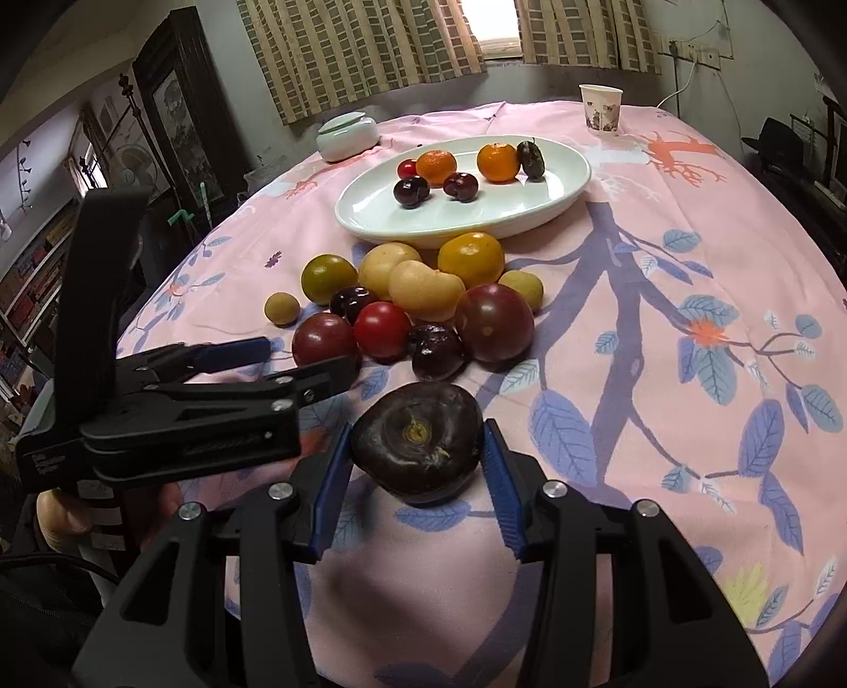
Which is the narrower of the two in the real world, the red cherry tomato at (380, 331) or the large dark purple fruit at (419, 440)?
A. the large dark purple fruit B. the red cherry tomato
B
Across the image, toward the red cherry tomato at (380, 331), which way does the paper cup at (601, 101) need to go? Left or right?
A. right B. left
B
In the photo, is the large dark purple fruit at (419, 440) right or left of the paper cup at (601, 101)?
A. right B. left
B
Down or up: in the picture, where is the red cherry tomato at (380, 331) compared with the paper cup at (601, 101)?
A. down B. up
A
To land on the large dark purple fruit at (419, 440), should the red cherry tomato at (380, 331) move up or down on screen?
A. up B. down
B
